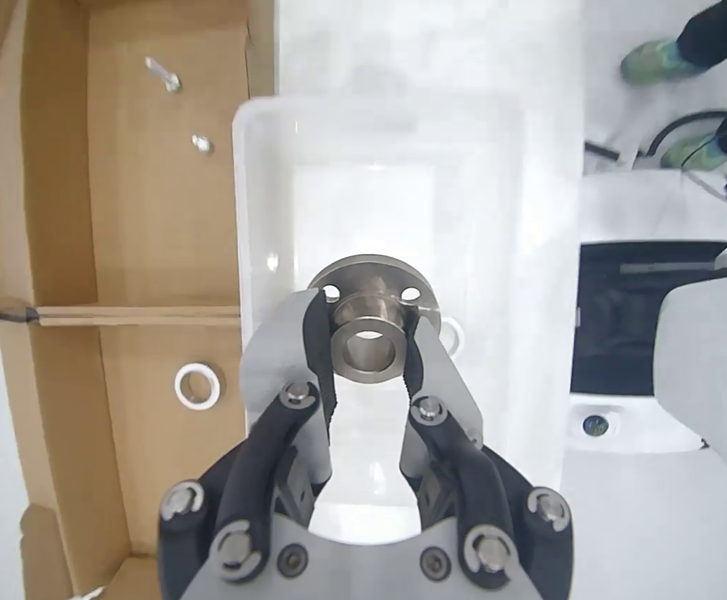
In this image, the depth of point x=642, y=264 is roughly 63 centimeters.
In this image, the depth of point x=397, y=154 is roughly 32 centimeters.
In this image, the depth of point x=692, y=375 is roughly 29 centimeters.
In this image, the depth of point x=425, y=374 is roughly 10 centimeters.
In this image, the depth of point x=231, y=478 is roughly 7 centimeters.
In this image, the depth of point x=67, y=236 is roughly 32 centimeters.
